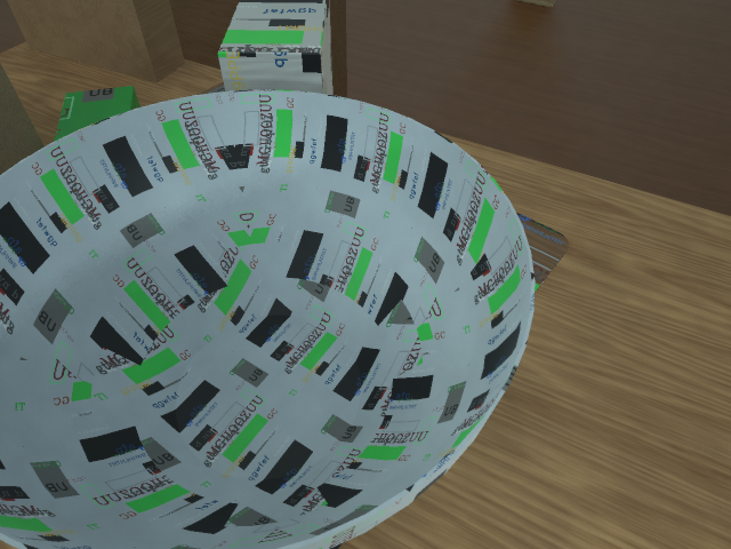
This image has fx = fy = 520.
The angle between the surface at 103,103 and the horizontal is 0 deg.
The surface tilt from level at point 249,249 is 49 deg.
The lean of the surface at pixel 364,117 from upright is 5 deg.
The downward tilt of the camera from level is 48 deg.
